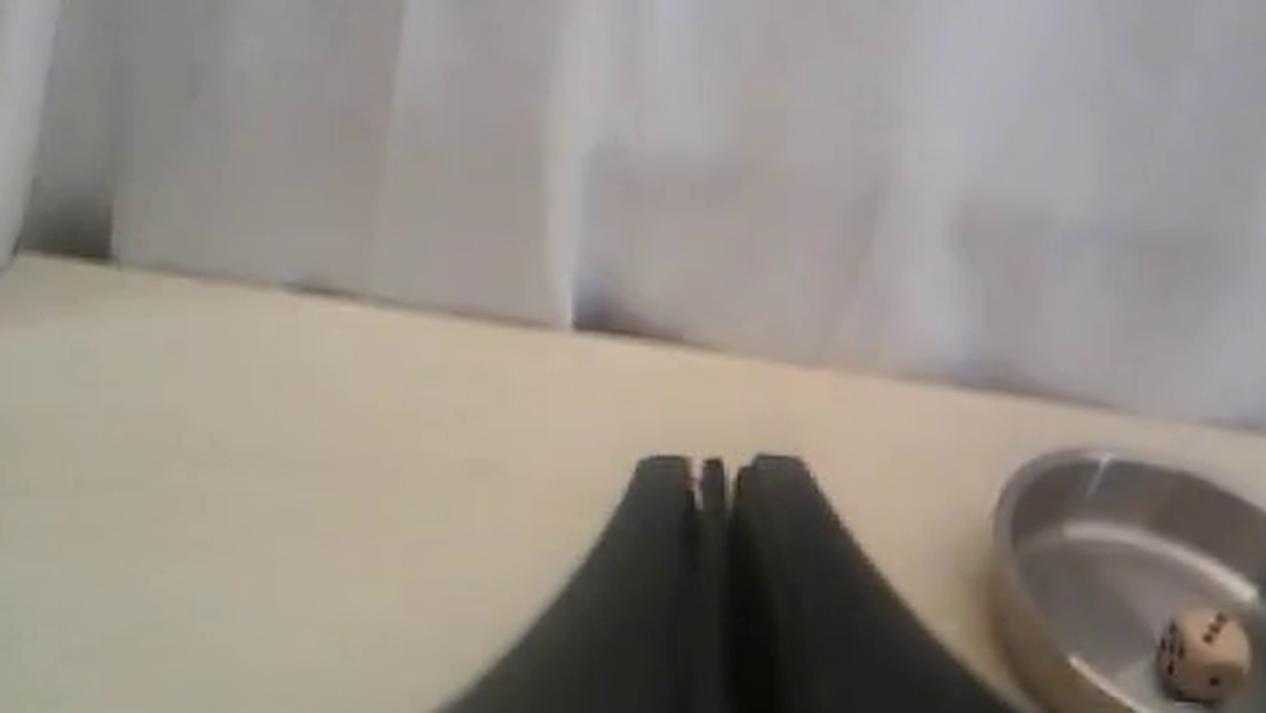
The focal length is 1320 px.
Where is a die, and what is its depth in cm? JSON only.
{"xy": [1202, 658], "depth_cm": 56.3}
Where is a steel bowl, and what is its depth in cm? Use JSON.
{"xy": [1095, 513], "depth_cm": 65.4}
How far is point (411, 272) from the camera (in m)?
0.703
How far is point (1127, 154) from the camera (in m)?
0.682
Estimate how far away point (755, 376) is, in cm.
72.7
